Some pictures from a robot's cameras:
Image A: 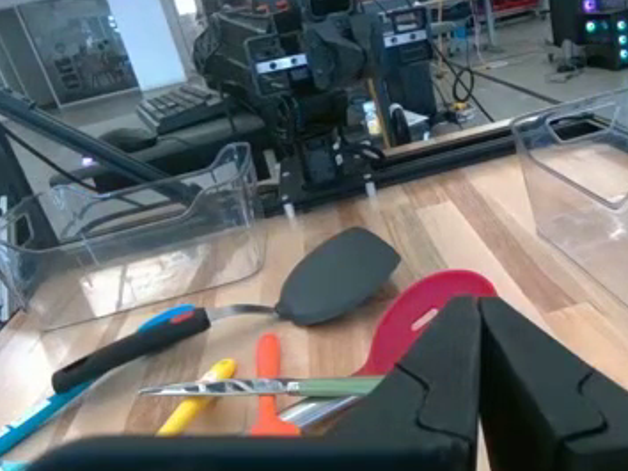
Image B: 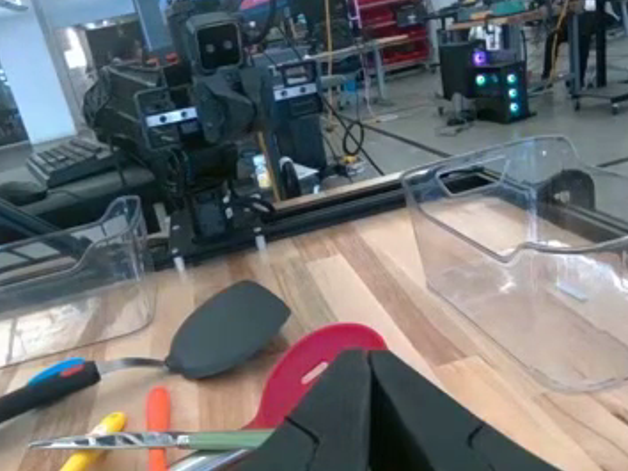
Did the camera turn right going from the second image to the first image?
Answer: No
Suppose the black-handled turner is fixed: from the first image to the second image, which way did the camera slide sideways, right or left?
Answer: Right
